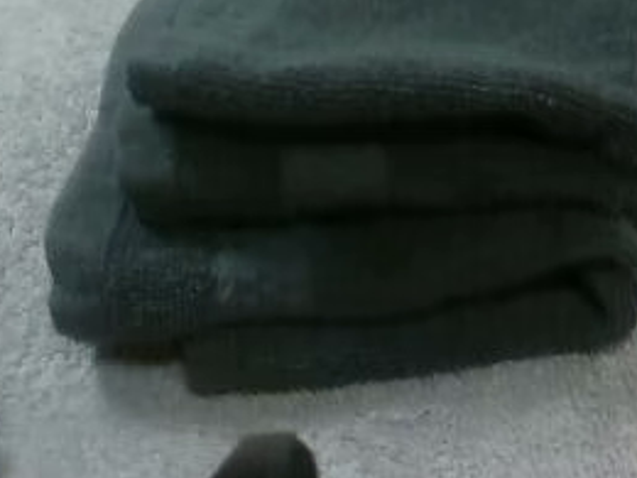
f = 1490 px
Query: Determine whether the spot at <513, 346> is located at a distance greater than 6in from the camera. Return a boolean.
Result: true
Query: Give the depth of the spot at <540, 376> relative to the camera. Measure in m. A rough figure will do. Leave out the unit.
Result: 0.36
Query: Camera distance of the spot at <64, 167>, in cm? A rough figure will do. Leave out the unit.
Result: 46
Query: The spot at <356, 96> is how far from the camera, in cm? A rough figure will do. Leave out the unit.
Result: 36
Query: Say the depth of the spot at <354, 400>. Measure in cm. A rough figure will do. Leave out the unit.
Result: 37
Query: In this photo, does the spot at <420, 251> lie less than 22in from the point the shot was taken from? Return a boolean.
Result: true
